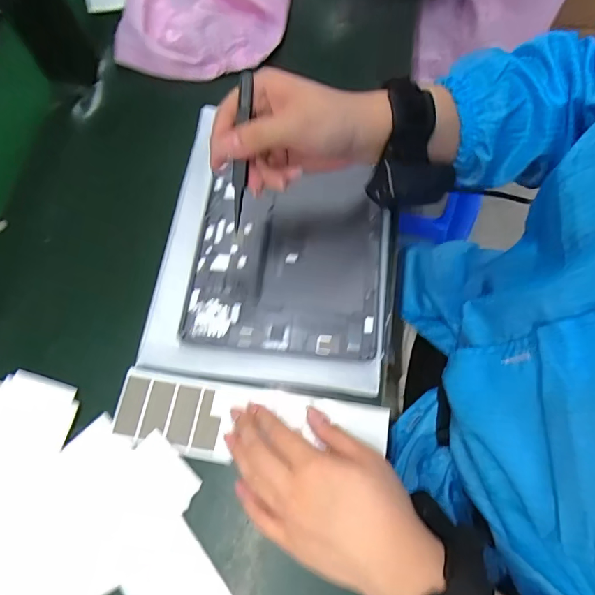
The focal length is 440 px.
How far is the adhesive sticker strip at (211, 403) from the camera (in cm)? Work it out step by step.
Edge pixels: (117, 406), (386, 448)
True span across the view ≈ 21.8 cm
Span in the image = √((386 - 117)² + (448 - 406)²) = 272 px
Distance from the camera = focal length · true span / span in the image = 440 · 21.8 / 272 = 35.3 cm
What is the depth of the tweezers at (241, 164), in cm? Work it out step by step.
Edge pixels: (247, 69), (235, 233)
True span across the view ≈ 11.9 cm
Span in the image = √((247 - 235)² + (233 - 69)²) = 164 px
Distance from the camera = focal length · true span / span in the image = 440 · 11.9 / 164 = 31.9 cm
